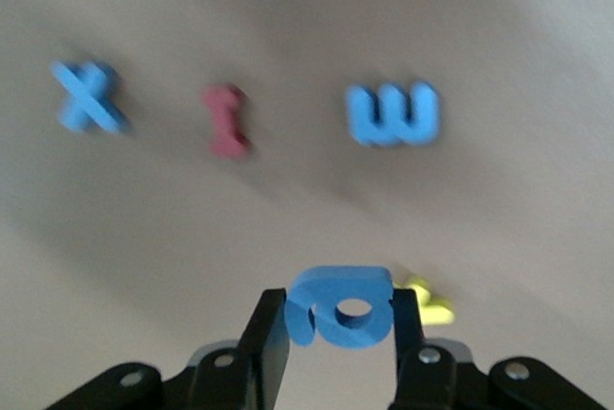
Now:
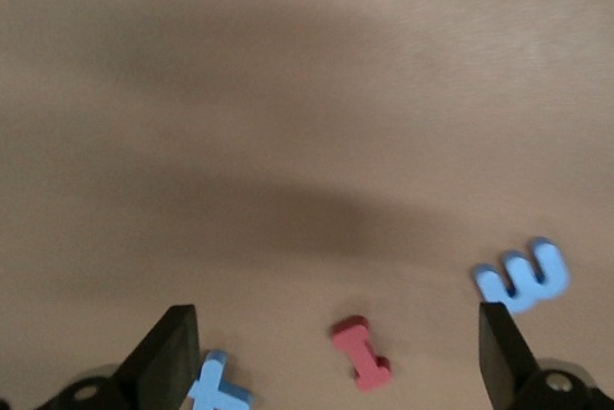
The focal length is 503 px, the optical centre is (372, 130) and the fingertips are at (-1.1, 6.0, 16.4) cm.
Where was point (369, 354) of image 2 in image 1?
[232, 125]
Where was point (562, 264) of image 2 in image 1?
[435, 115]
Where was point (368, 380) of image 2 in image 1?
[219, 147]
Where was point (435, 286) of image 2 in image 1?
[310, 88]
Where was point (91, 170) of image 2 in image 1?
out of view
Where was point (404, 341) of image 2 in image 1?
[268, 130]
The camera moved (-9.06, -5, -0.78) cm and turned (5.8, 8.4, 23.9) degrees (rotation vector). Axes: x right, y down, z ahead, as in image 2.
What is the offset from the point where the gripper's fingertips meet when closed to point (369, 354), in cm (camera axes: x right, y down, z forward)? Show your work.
Same point in image 1: (232, 125)
Lens distortion: small
Corrected for the turn = (232, 125) rotated by (-5.8, -8.4, -23.9) degrees = (170, 253)
Disparity in x = 170 - 369 = -199 px
Pixels from centre = 170 - 372 = -202 px
Depth = (focal length * move right - pixels from centre * move ahead) / disparity = (503 * (-9.06) - (-202) * (-0.78)) / (-199) = (-4557.18 - 157.56) / (-199) = -4714.74 / (-199) = 23.7 cm
Right of the camera = (x - centre x) * depth / focal length = (369 - 372) * 23.7 / 503 = -0.1 cm
Down from the camera = (y - centre y) * depth / focal length = (354 - 130) * 23.7 / 503 = 10.6 cm
Offset = (right, down, depth) - fingertips = (-0.1, 10.6, 23.7) - (-1.1, 6.0, 16.4) = (1.0, 4.6, 7.3) cm
Between the fingers? no
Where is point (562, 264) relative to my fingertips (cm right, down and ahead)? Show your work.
Same point in image 1: (435, 115)
Lens distortion: small
Corrected for the turn = (435, 115) rotated by (-5.8, -8.4, -23.9) degrees = (362, 156)
Disparity in x = 362 - 562 = -200 px
Pixels from centre = 362 - 372 = -10 px
Depth = (focal length * move right - pixels from centre * move ahead) / disparity = (503 * (-9.06) - (-10) * (-0.78)) / (-200) = (-4557.18 - 7.8) / (-200) = -4564.98 / (-200) = 22.8 cm
Right of the camera = (x - centre x) * depth / focal length = (562 - 372) * 22.8 / 503 = 8.6 cm
Down from the camera = (y - centre y) * depth / focal length = (264 - 130) * 22.8 / 503 = 6.1 cm
Offset = (right, down, depth) - fingertips = (8.6, 6.1, 22.8) - (-1.1, 6.0, 16.4) = (9.7, 0.1, 6.4) cm
Between the fingers? no
